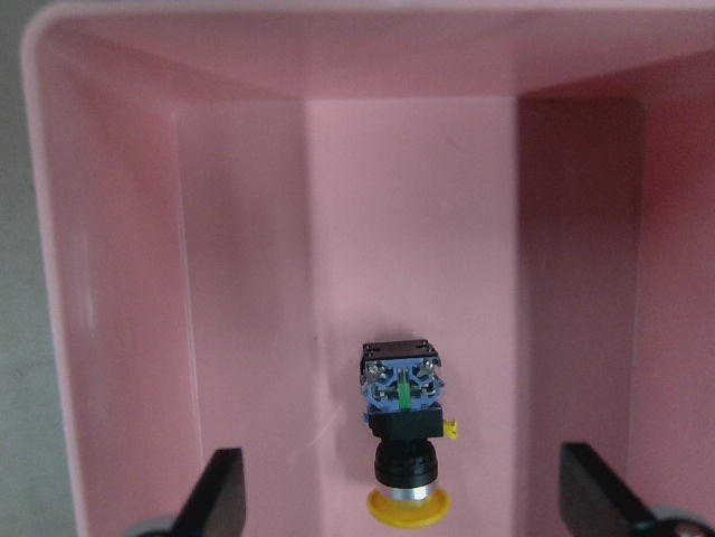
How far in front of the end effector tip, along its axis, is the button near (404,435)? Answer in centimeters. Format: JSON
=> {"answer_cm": 6.3}
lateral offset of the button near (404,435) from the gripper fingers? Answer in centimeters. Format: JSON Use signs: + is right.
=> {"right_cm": 0.7}
